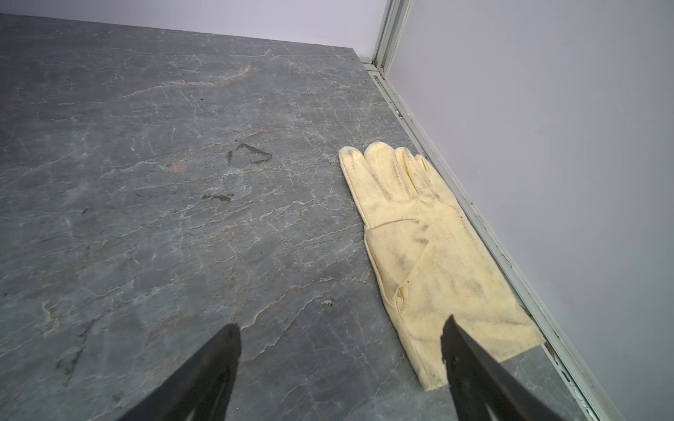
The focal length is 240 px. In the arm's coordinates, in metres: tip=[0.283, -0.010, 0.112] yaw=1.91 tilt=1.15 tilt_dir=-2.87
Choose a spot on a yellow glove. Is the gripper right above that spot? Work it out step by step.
Yellow glove: pixel (419, 248)
Where the gripper would land: (314, 369)
Error right in the picture ≈ 0.092 m
Error up in the picture ≈ 0.090 m
Picture right, in the arm's axes = (cos(yaw), sin(yaw)) = (cos(1.91), sin(1.91)) = (-0.333, 0.943)
Picture up, in the arm's axes = (-sin(yaw), cos(yaw)) = (-0.943, -0.333)
Move = error right × picture right + error up × picture up = 0.092 × (-0.333, 0.943) + 0.090 × (-0.943, -0.333) = (-0.116, 0.057) m
Goal = tip + move = (0.283, -0.010) + (-0.116, 0.057) = (0.167, 0.047) m
Length of the move = √((-0.116)² + 0.057²) = 0.129 m
Lined up (within 0.02 m)? 0.129 ≥ 0.02, so no
